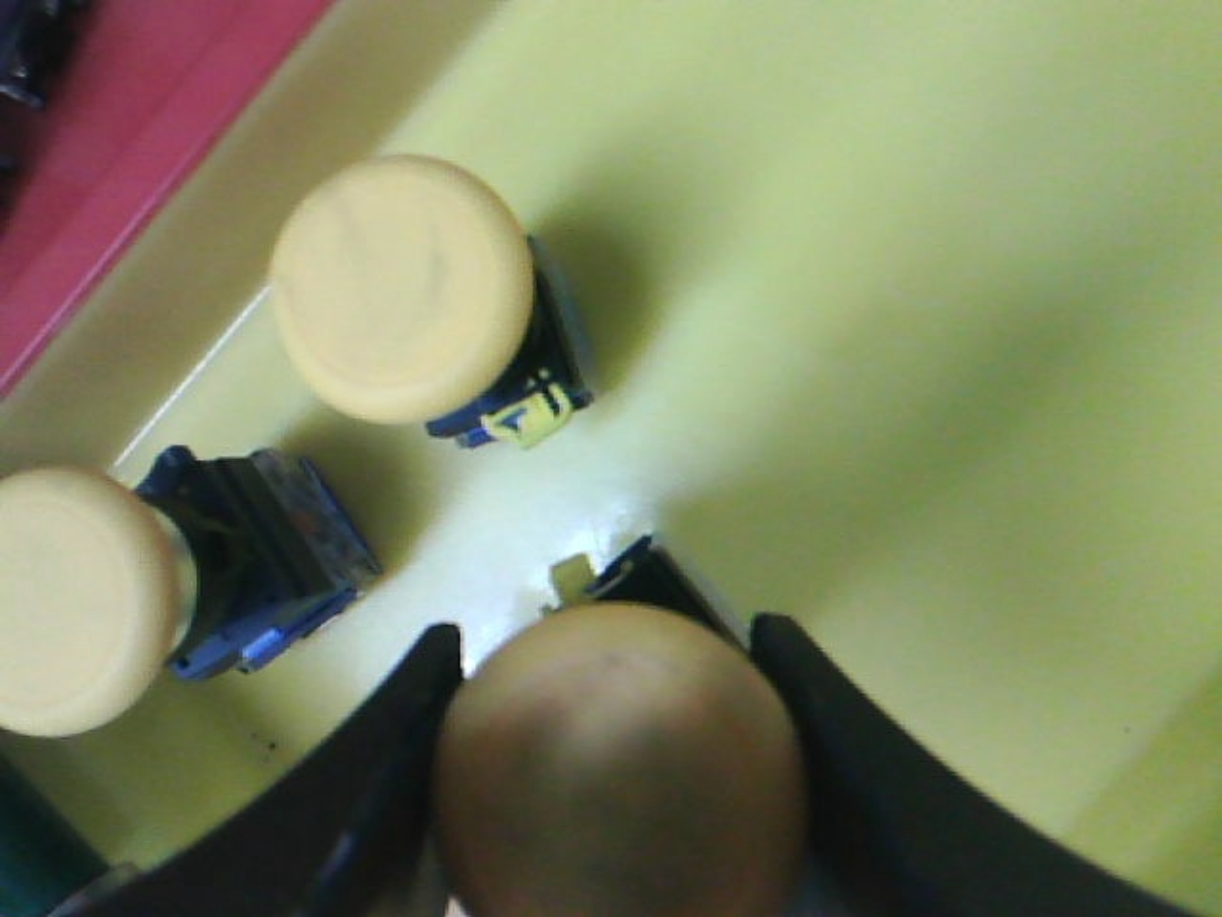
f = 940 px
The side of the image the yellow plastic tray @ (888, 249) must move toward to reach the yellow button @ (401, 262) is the left.
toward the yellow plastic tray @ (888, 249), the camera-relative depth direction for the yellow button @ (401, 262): farther
